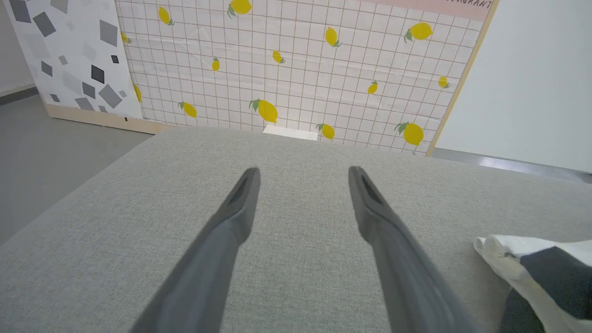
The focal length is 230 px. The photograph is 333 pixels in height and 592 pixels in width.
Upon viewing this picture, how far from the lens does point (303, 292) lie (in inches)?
7.27

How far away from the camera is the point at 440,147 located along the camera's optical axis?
43.68 inches

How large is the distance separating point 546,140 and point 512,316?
53.08 inches

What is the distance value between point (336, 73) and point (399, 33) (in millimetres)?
235

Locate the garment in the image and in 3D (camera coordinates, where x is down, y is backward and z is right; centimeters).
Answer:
(504, 254), at (8.4, -19.0, 18.4)

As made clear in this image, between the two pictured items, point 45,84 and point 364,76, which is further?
point 45,84

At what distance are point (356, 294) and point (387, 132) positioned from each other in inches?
32.62

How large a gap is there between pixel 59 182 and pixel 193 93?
1.880ft

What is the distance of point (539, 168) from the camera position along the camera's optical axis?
108.9 centimetres

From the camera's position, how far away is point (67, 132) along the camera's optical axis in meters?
1.047

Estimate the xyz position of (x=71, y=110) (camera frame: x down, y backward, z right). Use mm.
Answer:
(-239, -1070, -1096)

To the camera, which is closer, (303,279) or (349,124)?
(303,279)

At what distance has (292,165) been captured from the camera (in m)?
0.345

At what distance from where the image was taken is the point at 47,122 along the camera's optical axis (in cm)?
111.0

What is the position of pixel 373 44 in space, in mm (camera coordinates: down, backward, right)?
(-388, -759, 265)

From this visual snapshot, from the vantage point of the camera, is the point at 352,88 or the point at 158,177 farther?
the point at 352,88

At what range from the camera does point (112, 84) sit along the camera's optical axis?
962 millimetres

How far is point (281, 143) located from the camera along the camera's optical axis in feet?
1.328
